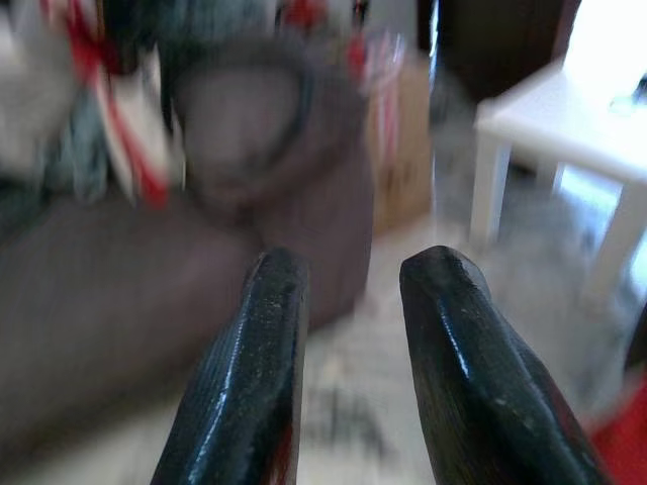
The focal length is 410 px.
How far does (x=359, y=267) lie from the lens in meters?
0.833

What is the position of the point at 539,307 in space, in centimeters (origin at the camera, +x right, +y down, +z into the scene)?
(47.4, 14.8, 89.7)

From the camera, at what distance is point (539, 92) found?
870mm

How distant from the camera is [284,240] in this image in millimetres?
715

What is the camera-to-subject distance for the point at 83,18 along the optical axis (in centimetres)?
41.2

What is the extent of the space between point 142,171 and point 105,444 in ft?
2.112

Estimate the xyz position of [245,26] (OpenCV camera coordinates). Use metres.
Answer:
(-0.159, -0.426, 0.806)

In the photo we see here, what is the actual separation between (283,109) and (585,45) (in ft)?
2.831

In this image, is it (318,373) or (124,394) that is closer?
(124,394)

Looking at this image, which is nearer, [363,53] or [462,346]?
[462,346]

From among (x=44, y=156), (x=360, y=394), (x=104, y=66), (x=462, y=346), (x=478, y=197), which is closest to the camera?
(x=462, y=346)

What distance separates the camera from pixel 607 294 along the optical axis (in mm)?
848

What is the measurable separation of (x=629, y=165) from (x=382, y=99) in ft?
1.531

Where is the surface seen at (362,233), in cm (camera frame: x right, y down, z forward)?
(7.2, -1.4, 79.7)

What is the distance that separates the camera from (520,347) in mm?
63

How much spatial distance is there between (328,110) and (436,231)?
25.95 inches

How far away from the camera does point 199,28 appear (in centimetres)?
81.0

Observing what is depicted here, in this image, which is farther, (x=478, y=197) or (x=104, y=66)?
(x=478, y=197)

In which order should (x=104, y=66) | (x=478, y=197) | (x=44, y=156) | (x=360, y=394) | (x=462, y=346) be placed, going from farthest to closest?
(x=478, y=197) > (x=360, y=394) > (x=44, y=156) > (x=104, y=66) > (x=462, y=346)

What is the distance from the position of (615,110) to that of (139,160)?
0.844m

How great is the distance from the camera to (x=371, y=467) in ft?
2.482

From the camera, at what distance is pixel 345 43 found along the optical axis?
92.4 centimetres

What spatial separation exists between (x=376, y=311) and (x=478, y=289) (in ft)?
3.012
